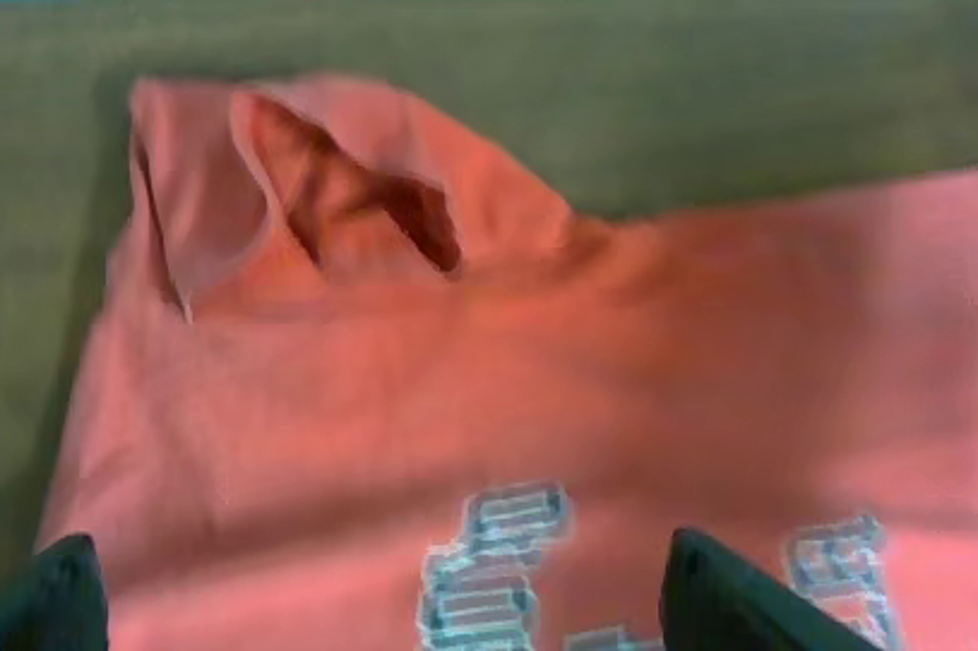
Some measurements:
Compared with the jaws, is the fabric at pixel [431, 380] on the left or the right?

Right.

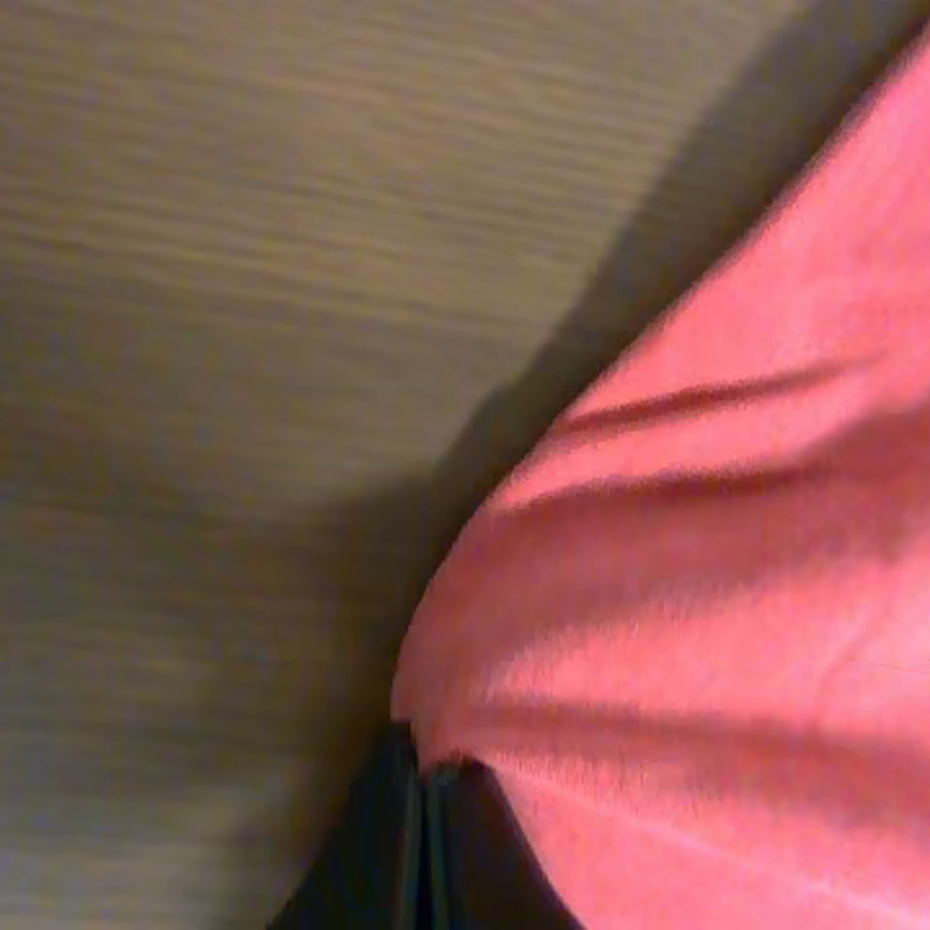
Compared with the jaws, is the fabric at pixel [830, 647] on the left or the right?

Right.

